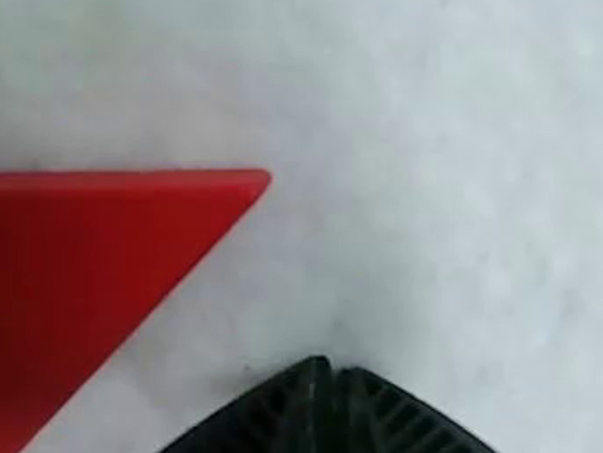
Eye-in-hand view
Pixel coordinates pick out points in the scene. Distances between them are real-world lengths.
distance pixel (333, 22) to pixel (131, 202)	3.5 centimeters
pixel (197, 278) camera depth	11.2 centimeters
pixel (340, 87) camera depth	10.0 centimeters
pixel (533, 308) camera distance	10.7 centimeters
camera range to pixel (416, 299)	10.9 centimeters
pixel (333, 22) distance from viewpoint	9.8 centimeters
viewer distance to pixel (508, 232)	10.4 centimeters
